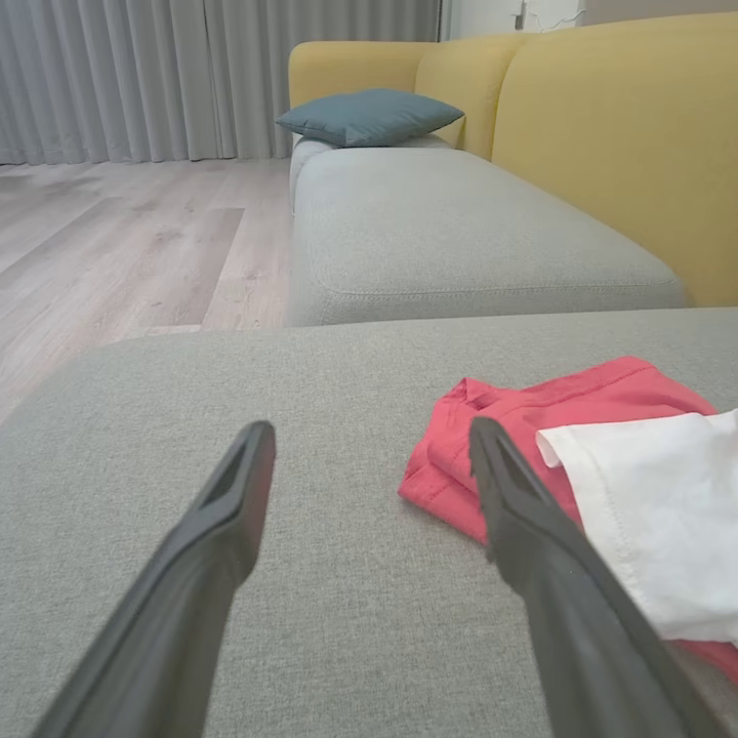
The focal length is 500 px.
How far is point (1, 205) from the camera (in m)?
2.374
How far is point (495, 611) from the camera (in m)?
0.229
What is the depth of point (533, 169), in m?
1.271
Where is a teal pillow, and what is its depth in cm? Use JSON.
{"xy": [371, 116], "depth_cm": 158.3}
